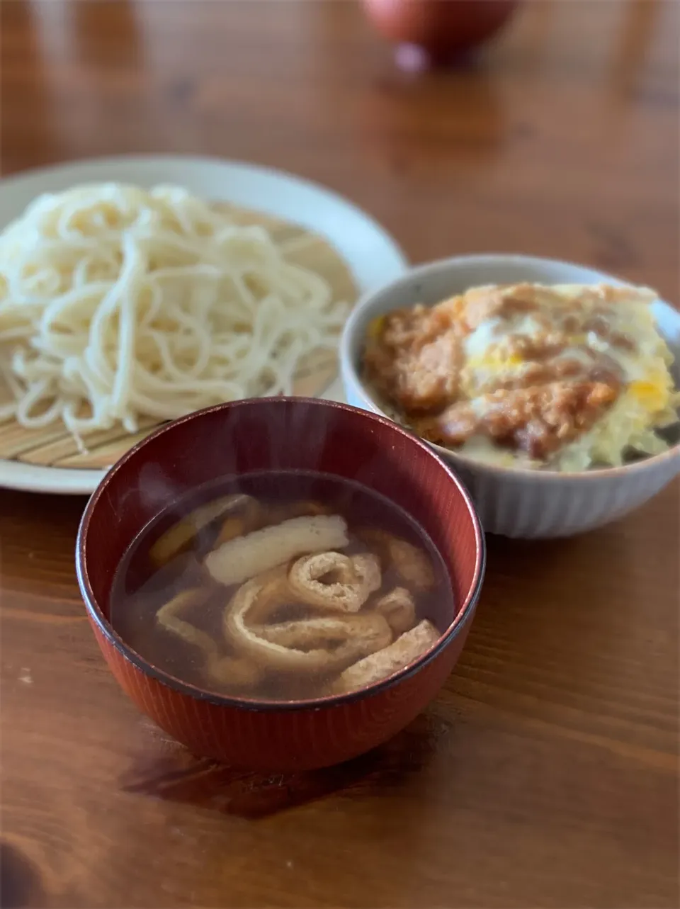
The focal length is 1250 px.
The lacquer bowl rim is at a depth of 33 cm.
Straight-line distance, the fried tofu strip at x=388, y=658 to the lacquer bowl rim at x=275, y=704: 6 cm.
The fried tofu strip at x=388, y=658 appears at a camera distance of 38 cm.
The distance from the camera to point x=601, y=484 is 40 cm.
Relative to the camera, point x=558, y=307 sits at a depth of 44 cm.
